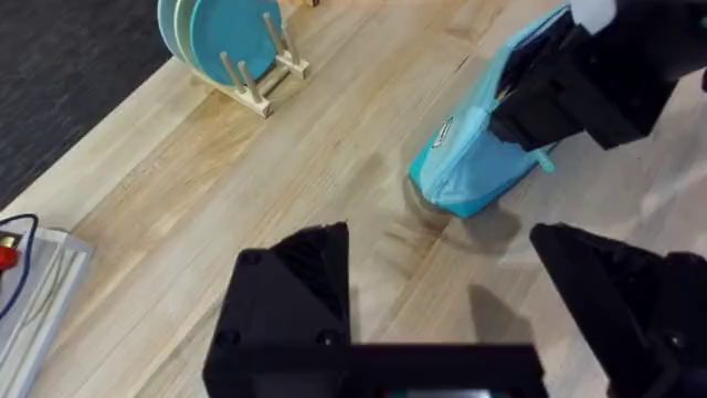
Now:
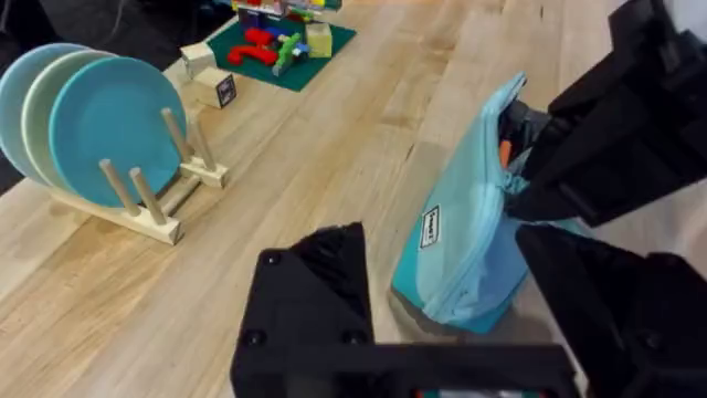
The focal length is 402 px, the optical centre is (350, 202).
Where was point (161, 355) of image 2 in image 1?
[251, 188]
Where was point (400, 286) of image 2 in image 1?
[412, 172]
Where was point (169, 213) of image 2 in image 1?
[264, 94]
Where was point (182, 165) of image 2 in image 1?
[277, 57]
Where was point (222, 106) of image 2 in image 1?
[314, 5]
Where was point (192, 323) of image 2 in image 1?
[271, 172]
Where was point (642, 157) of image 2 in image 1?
[548, 108]
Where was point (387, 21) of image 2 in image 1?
out of view
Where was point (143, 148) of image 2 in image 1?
[249, 43]
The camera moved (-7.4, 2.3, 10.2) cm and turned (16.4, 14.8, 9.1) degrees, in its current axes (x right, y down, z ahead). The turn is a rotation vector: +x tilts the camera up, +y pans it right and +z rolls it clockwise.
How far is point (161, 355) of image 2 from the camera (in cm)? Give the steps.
Match in image 1: (251, 188)
Lens distortion: small
Corrected for the turn = (251, 188) rotated by (-16.4, -14.8, -9.1) degrees = (132, 338)
Parallax in x = 132 - 161 = -29 px
Pixels from centre = 132 - 350 = -218 px
Depth = (focal length * move right - pixels from centre * move ahead) / parallax = (402 * (-7.4) - (-218) * 10.2) / (-29) = (-2974.8 - (-2223.6)) / (-29) = -751.2 / (-29) = 25.9 cm
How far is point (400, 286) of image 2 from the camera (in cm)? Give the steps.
Match in image 1: (412, 172)
Lens distortion: small
Corrected for the turn = (412, 172) rotated by (-16.4, -14.8, -9.1) degrees = (311, 287)
Parallax in x = 311 - 400 = -89 px
Pixels from centre = 311 - 350 = -39 px
Depth = (focal length * move right - pixels from centre * move ahead) / parallax = (402 * (-7.4) - (-39) * 10.2) / (-89) = (-2974.8 - (-397.8)) / (-89) = -2577 / (-89) = 29.0 cm
